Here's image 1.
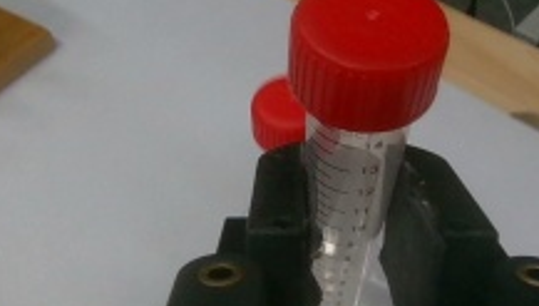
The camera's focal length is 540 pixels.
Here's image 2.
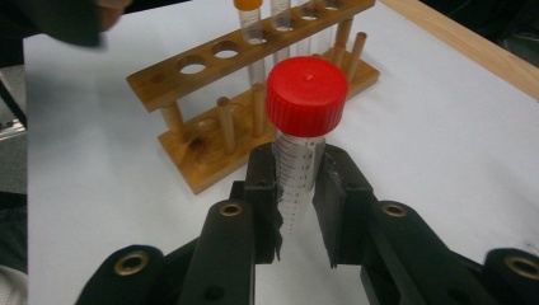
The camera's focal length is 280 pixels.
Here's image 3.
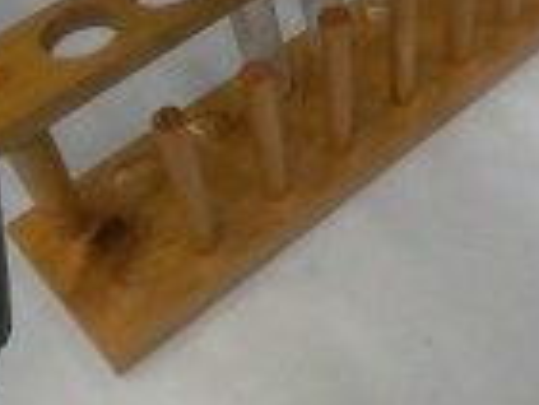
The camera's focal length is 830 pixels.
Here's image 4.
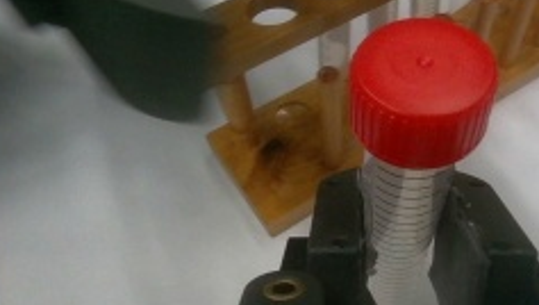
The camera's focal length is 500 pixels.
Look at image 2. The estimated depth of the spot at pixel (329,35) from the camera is 38.3 cm.
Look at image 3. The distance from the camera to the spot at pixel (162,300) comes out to 26.2 cm.
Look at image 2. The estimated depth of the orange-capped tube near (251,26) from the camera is 20.8 cm.
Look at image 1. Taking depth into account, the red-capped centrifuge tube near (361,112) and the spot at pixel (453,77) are 31.9 cm apart.
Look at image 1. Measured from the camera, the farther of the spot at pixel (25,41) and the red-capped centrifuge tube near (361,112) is the spot at pixel (25,41).
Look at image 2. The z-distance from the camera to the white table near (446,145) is 26.7 cm.
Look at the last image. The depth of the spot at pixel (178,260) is 24.4 cm.
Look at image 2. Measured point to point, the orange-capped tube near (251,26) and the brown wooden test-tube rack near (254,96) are 5.3 cm apart.
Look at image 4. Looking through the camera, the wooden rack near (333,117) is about 21.7 cm away.
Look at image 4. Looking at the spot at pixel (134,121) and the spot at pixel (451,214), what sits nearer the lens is the spot at pixel (451,214).
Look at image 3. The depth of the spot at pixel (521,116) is 30.8 cm.
